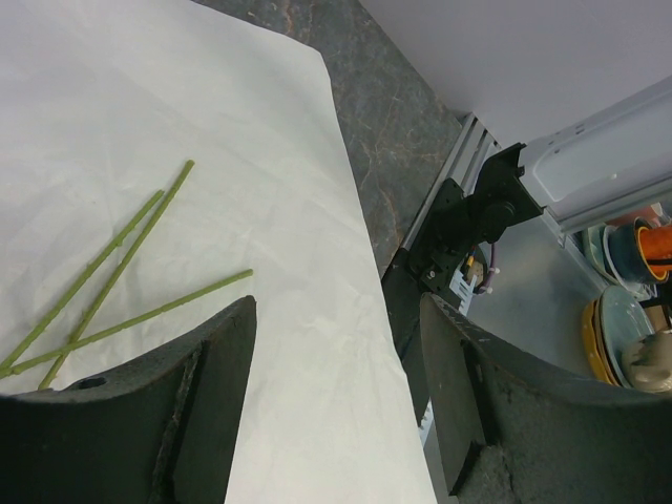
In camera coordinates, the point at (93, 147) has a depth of 32.9 cm.
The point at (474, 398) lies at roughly 9.0 cm from the camera.
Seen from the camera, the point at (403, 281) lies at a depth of 49.4 cm.
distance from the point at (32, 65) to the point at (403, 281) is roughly 40.4 cm
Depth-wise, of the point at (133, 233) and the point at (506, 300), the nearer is the point at (133, 233).
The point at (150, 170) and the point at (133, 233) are 6.1 cm apart.
